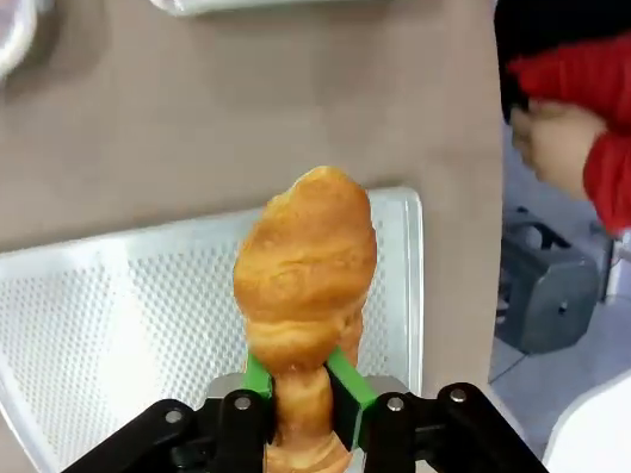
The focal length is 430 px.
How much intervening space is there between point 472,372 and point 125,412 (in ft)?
1.11

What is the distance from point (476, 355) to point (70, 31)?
17.83 inches

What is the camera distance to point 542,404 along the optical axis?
1.72 metres

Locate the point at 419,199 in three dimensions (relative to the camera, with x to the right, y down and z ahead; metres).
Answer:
(0.079, -0.028, 0.324)

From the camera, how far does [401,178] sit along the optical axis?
330mm

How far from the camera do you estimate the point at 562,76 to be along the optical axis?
362 mm

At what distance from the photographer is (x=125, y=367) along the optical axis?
0.34m

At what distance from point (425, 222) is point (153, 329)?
238mm

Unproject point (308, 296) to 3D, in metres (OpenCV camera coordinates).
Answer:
(-0.002, 0.016, 0.114)

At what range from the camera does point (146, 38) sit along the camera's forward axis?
10.40 inches

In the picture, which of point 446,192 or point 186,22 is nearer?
point 186,22

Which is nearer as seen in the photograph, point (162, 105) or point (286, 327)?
point (286, 327)

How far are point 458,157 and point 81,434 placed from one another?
1.406ft

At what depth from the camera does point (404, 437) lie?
0.09 metres

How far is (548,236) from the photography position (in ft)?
3.96

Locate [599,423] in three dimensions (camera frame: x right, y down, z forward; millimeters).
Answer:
(428, 280, 506)

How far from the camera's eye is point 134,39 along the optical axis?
0.26 meters

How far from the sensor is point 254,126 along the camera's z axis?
0.979 ft

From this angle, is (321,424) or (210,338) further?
(210,338)

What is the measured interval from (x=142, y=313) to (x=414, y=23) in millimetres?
311

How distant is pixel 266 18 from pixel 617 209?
333 mm

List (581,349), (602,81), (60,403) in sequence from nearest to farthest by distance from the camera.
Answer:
(602,81), (60,403), (581,349)

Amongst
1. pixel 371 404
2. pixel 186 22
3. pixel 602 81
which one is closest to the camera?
pixel 371 404
